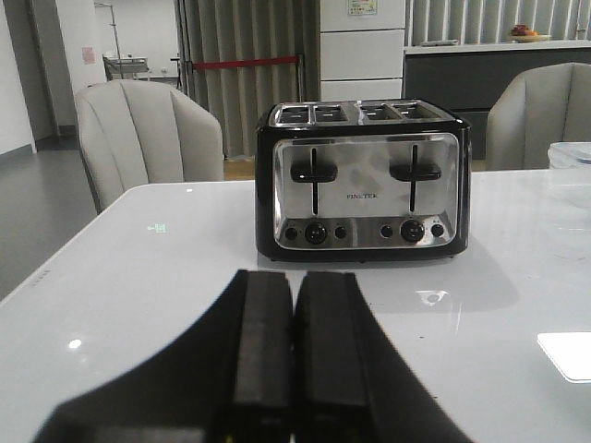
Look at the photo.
- the spot at (251, 372) camera distance (millimetres): 78
- the spot at (368, 317) camera distance (millimetres): 97
- the spot at (541, 307) camera distance (millimetres): 469
- the spot at (163, 101) camera distance (millimetres): 1610
- the spot at (455, 208) camera distance (millimetres): 543
